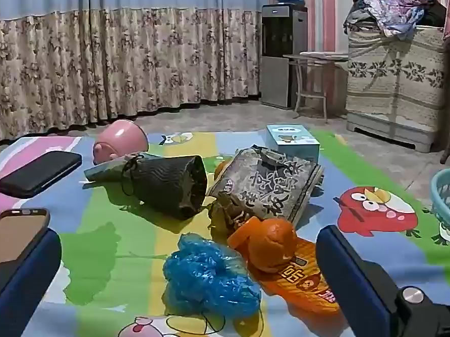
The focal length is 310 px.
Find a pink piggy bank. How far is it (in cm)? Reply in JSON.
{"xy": [119, 140], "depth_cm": 47.7}
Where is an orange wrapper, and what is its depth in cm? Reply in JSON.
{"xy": [311, 279], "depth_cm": 24.0}
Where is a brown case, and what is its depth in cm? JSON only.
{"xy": [8, 244], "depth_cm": 30.2}
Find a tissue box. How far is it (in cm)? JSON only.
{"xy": [293, 140], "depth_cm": 47.8}
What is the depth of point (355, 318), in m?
0.068
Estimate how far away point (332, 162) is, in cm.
49.4
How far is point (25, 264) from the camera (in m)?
0.078
